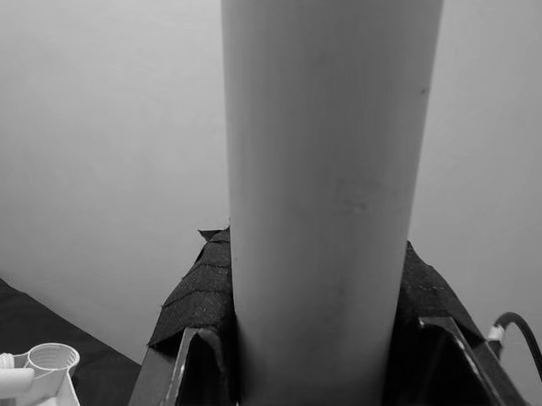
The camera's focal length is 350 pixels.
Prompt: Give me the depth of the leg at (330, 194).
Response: about 5.5 centimeters

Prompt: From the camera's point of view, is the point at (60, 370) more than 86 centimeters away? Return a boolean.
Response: false

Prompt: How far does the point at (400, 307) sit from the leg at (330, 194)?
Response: about 2.7 centimeters

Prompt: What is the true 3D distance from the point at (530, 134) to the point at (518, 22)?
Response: about 14.0 centimeters

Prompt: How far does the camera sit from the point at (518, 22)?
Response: about 42.6 centimeters

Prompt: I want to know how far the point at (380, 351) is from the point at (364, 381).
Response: about 0.7 centimeters

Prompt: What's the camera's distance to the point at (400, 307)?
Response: about 6.4 centimeters

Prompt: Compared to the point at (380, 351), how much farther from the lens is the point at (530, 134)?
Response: about 36.9 centimeters

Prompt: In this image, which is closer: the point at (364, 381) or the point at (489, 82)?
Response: the point at (364, 381)

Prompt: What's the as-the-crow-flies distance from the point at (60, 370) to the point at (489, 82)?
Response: about 63.6 centimeters

